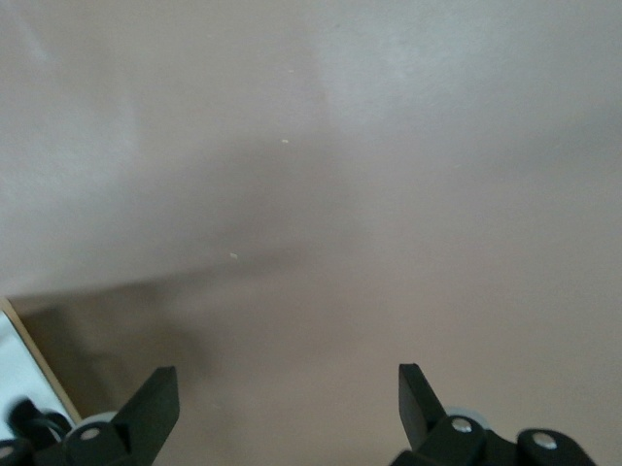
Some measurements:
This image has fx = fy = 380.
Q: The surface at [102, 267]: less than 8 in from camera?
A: No.
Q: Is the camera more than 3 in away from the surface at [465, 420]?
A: Yes.
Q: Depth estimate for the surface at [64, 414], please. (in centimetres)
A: About 42 cm from the camera.
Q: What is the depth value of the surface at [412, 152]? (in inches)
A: Roughly 17 in from the viewpoint.
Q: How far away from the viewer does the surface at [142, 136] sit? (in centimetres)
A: 43 cm, roughly.
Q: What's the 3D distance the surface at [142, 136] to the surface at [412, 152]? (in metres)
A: That's roughly 0.31 m.
